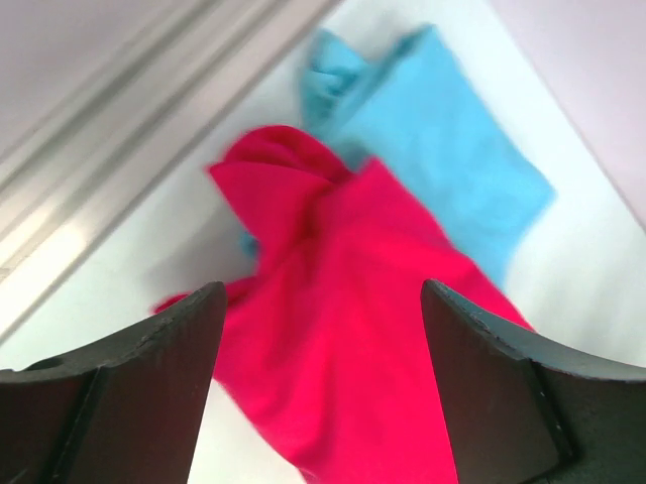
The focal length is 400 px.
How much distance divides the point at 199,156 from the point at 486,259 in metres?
0.230

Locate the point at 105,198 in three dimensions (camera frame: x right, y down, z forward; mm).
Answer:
(-133, -28, 235)

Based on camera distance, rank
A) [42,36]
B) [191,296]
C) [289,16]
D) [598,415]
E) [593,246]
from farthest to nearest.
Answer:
[593,246] → [289,16] → [42,36] → [191,296] → [598,415]

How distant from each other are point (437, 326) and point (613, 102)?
0.324 meters

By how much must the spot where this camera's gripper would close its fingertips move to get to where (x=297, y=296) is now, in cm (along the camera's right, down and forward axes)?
(-1.5, 1.3, 8.2)

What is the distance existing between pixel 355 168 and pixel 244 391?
0.163 metres

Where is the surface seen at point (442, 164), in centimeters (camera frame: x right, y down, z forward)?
(9.3, -6.5, 31.6)

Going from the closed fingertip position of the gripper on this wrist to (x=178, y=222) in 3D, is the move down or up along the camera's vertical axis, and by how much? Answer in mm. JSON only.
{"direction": "up", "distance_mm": 32}

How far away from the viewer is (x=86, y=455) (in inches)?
2.60

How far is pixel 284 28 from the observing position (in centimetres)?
27.7

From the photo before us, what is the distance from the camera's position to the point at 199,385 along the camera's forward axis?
118mm

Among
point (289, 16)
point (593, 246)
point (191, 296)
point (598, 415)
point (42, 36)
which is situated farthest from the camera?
point (593, 246)

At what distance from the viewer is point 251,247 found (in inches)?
10.27

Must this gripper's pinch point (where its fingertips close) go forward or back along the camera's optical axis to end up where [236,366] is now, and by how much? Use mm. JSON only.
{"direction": "forward", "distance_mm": 66}

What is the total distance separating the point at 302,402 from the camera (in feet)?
0.731

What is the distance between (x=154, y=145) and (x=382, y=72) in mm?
162

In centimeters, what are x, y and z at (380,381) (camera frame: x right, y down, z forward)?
(3.3, 8.4, 24.2)

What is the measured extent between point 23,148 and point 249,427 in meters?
0.220

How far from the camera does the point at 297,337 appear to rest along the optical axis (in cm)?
22.5

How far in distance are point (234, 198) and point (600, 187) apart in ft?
1.244

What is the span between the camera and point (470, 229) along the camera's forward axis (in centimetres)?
32.3

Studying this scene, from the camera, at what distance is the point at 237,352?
0.710ft

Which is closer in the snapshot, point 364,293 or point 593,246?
point 364,293

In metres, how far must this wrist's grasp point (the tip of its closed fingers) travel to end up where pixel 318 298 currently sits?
0.079

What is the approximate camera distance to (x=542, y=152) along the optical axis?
0.375 meters

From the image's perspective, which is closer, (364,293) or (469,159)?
(364,293)

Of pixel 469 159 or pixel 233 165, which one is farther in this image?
pixel 469 159
